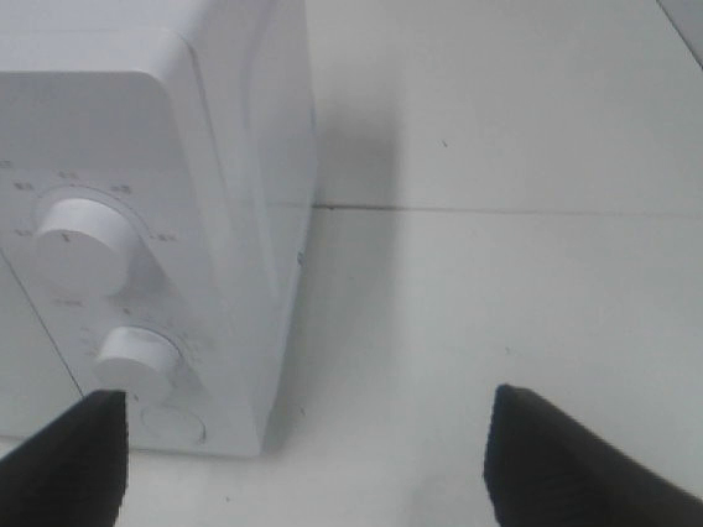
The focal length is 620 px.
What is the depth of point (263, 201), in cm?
34.3
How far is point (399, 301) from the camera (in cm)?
46.7
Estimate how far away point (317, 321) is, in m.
0.457
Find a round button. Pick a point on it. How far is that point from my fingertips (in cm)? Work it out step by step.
Where the fingertips would meet: pixel (307, 433), depth ≈ 12.0 cm
Round button: pixel (88, 244), depth ≈ 23.4 cm
Ahead = object depth - fingertip depth = 23.4 - 12.0 = 11.4 cm
Right of the fingertips ≈ -8.2 cm
Down from the fingertips ≈ -4.2 cm
Distance = √(ahead² + right² + down²) = √(11.4² + (-8.2)² + (-4.2)²) = 14.7 cm
